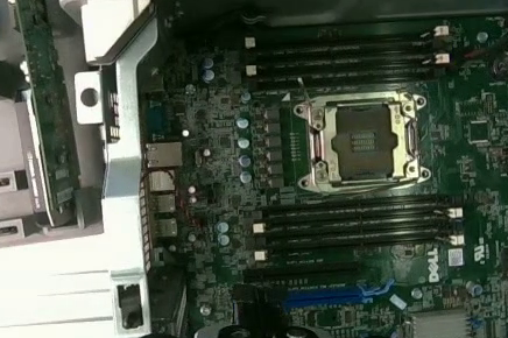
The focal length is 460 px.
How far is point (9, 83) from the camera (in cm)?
35.7
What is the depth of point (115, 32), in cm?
20.5
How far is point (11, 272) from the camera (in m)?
0.370
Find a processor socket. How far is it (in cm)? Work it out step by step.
Location: (365, 149)
Opposite edges: (309, 145), (417, 138)
Span in the image = sqrt((417 - 309)^2 + (145 - 138)^2) = 108 px
Actual span: about 8.4 cm
Depth = focal length * actual span / span in the image = 460 * 8.4 / 108 = 35.8 cm
